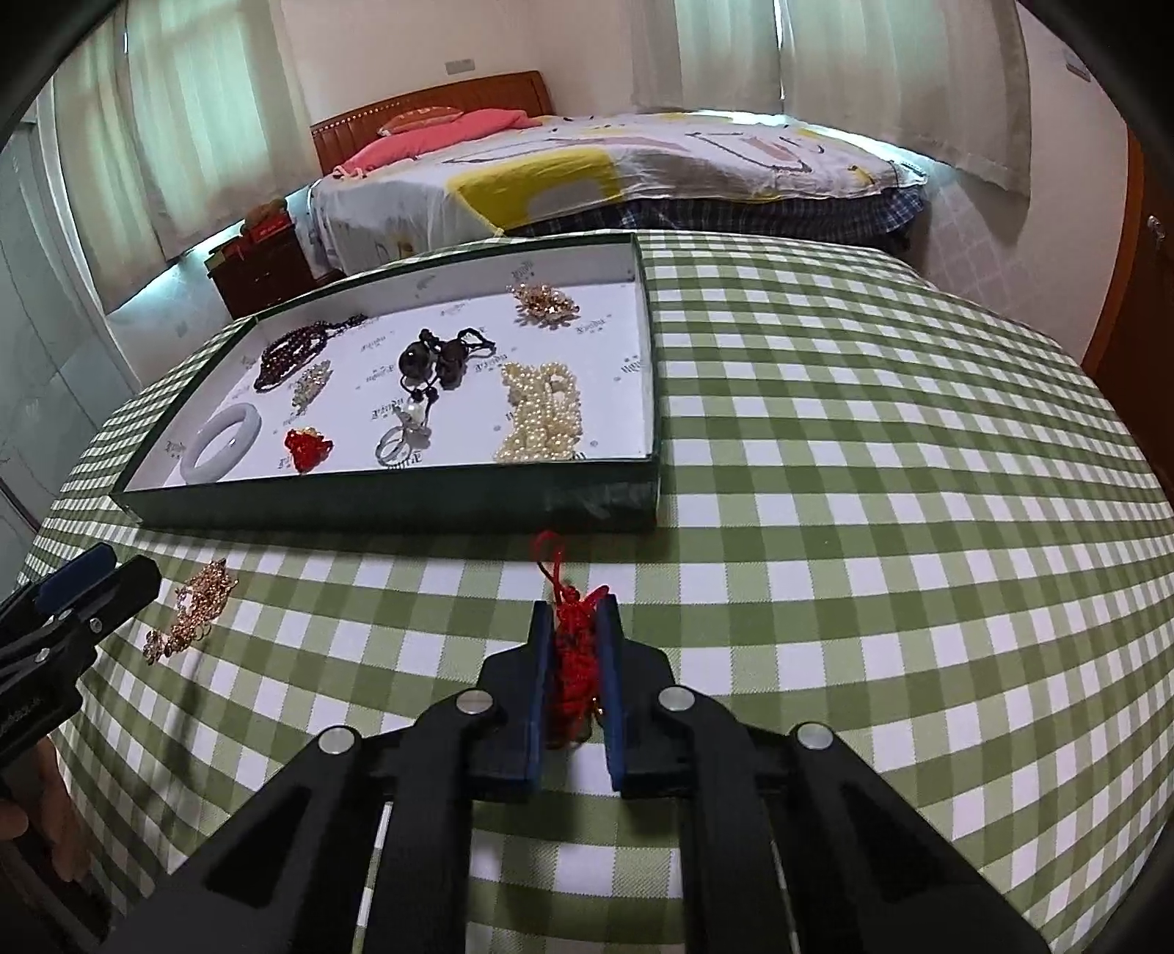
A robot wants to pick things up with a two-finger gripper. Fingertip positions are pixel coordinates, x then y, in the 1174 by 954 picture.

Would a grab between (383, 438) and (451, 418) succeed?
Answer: Yes

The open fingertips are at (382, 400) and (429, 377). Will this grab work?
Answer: No

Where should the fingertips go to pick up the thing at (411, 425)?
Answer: [[390, 437], [445, 412]]

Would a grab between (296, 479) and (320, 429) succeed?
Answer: Yes

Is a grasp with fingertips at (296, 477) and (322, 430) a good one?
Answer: Yes

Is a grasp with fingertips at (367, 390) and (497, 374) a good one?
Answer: No

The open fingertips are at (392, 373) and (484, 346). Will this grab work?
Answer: Yes

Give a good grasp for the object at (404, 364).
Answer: [[376, 371], [503, 348]]

